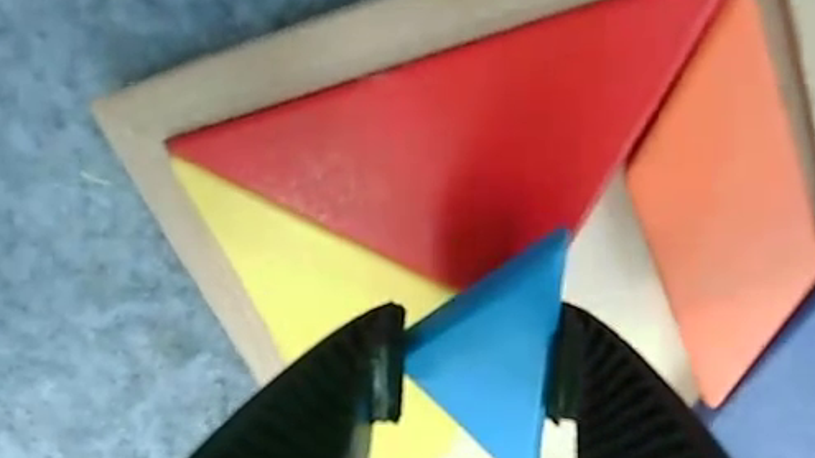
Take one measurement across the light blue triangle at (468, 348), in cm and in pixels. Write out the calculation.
True size ≈ 2.2 cm
Opposite edges: (406, 340), (550, 360)
Size in the image = √((550 - 406)² + (360 - 340)²) = 145 px
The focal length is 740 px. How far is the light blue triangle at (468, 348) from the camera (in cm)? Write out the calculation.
Distance from the camera = focal length × true size / size in the image = 740 × 2.2 / 145 = 11.2 cm
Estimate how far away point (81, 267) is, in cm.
15.6
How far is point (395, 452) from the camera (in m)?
0.154
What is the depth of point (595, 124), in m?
0.112
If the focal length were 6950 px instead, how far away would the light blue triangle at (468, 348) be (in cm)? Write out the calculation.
Distance from the camera = focal length × true size / size in the image = 6950 × 2.2 / 145 = 105.4 cm
